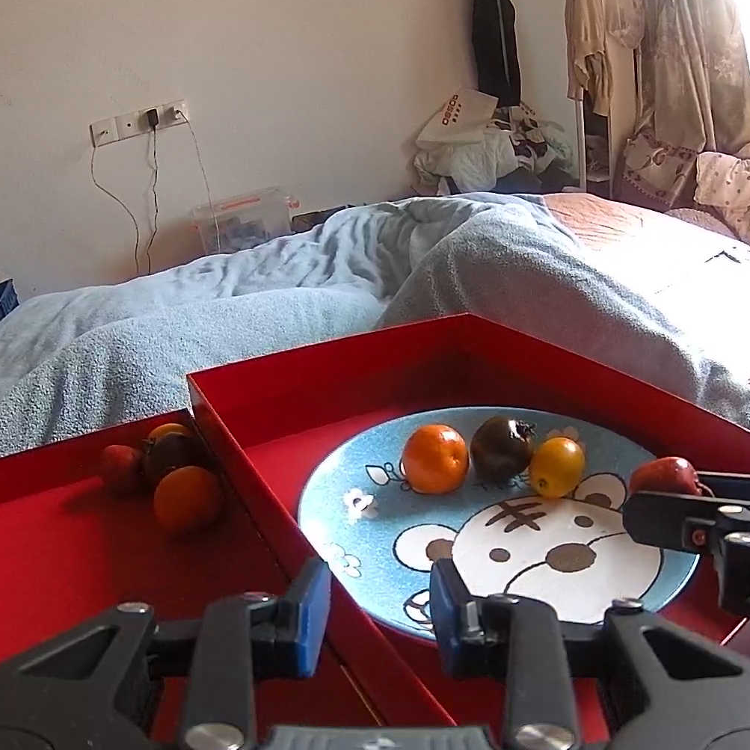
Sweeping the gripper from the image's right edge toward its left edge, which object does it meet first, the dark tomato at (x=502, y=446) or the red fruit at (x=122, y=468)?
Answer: the dark tomato
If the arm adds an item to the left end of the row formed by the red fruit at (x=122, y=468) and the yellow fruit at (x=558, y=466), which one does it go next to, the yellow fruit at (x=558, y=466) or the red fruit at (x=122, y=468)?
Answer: the red fruit
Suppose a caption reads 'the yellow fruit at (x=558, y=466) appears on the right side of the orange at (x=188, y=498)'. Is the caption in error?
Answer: no
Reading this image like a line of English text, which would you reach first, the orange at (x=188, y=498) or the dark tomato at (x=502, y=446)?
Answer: the orange
